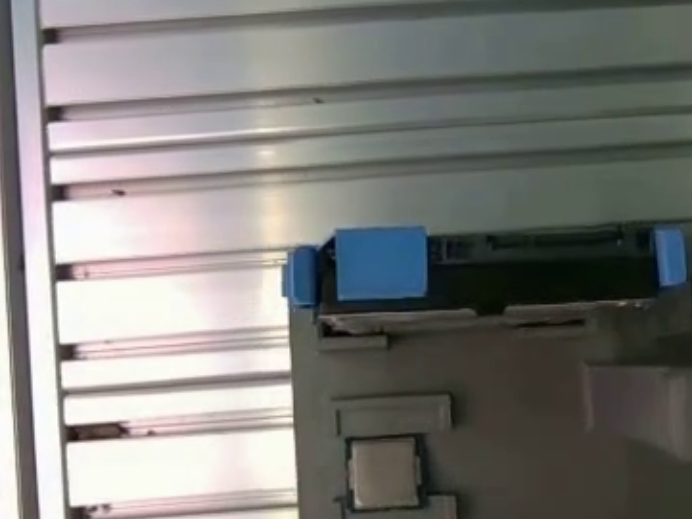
For this image, determine the depth of the point at (129,249).
Options: 78.1 cm | 38.9 cm
38.9 cm
From this vantage point, how far off is the point at (278,225)?
Options: 146.5 cm | 75.1 cm | 38.5 cm | 285.7 cm
38.5 cm
What's the camera depth reading for the point at (508,418)?
Options: 25.2 cm | 35.7 cm
35.7 cm
Estimate how far from the lens the point at (183,424) is.
Options: 78.1 cm | 161.6 cm | 18.2 cm | 37.8 cm
37.8 cm
Depth to the point at (288,121), please.
Options: 85.6 cm | 39.2 cm
39.2 cm
How far is the point at (288,121) located from the point at (292,495)?
Options: 9.5 cm | 18.6 cm
18.6 cm
Find the real distance, not the image one, between the point at (508,418) and the point at (278,225).
Options: 14.8 cm | 44.5 cm | 25.7 cm
14.8 cm
What's the distance from my viewpoint to the point at (689,121)?
Options: 37.8 cm | 161.6 cm | 78.1 cm
37.8 cm
